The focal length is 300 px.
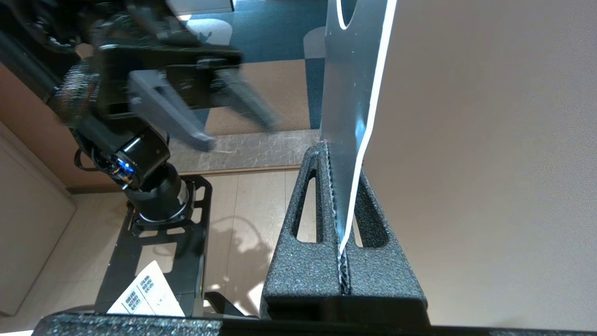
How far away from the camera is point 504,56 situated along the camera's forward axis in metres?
0.35

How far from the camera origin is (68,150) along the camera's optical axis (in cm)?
106.0

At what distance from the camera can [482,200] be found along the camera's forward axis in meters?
0.42

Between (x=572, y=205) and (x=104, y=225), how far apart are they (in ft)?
4.40

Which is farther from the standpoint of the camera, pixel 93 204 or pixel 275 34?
pixel 275 34

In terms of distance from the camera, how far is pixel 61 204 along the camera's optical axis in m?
1.11

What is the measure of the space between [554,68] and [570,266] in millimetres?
192

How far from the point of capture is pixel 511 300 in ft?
1.24

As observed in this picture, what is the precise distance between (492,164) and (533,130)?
0.08 m

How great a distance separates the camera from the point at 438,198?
1.845 ft

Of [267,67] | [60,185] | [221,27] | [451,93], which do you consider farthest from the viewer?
[221,27]

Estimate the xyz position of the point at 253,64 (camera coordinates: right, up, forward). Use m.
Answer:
(-0.282, 0.658, 1.892)

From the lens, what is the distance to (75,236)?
1133mm

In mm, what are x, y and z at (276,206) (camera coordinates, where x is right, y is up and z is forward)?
(-86, -148, 1179)

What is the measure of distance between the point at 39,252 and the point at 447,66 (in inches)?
51.73

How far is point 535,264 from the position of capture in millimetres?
333

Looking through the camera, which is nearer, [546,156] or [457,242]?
[546,156]

